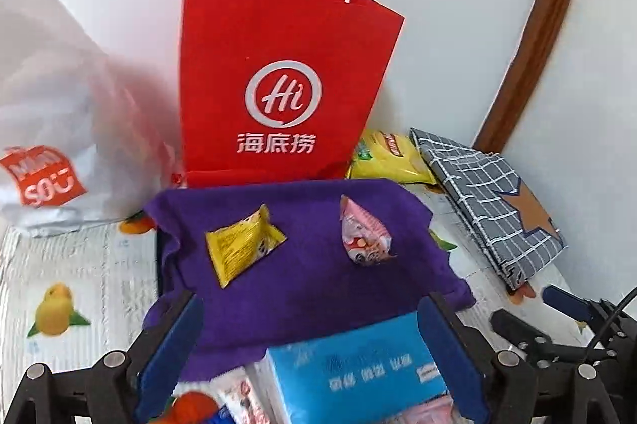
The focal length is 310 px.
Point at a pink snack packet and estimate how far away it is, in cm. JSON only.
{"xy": [365, 241], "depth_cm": 35.5}
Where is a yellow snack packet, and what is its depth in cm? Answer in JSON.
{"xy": [242, 243], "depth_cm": 30.9}
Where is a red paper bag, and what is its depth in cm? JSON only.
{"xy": [288, 85], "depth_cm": 30.9}
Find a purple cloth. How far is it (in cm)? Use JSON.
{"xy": [308, 281], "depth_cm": 33.9}
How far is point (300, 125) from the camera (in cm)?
35.2
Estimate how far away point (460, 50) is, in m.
0.49
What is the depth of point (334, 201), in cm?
42.8
